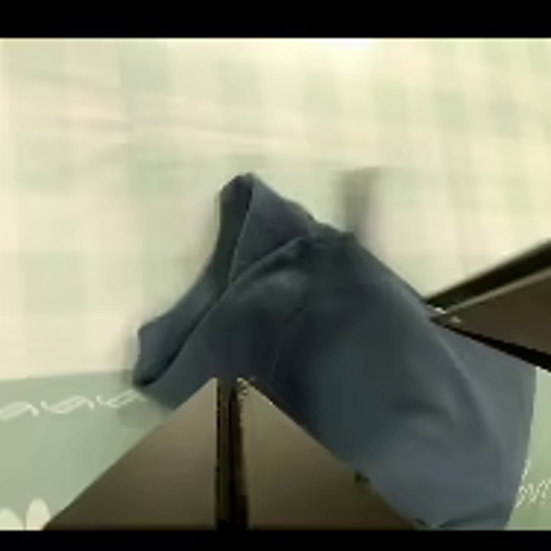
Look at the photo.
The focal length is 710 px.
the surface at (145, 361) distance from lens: 44 cm
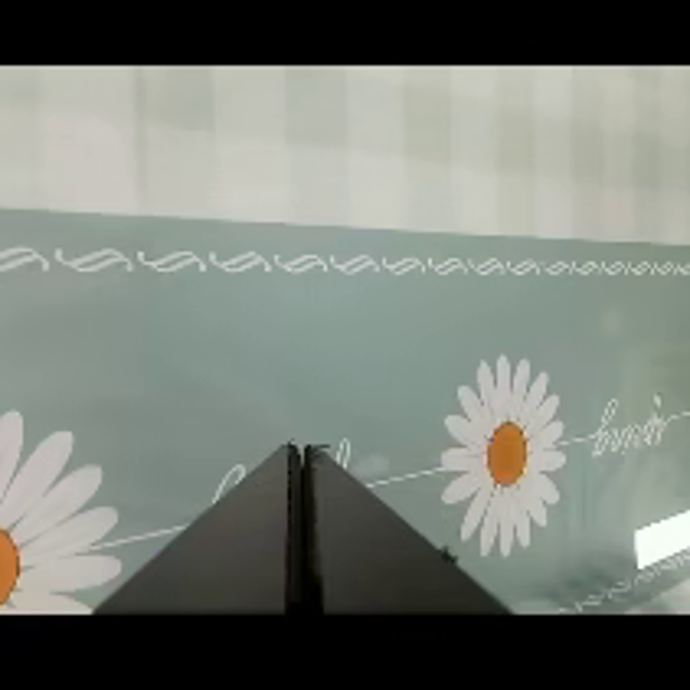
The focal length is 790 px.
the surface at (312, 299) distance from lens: 38 cm
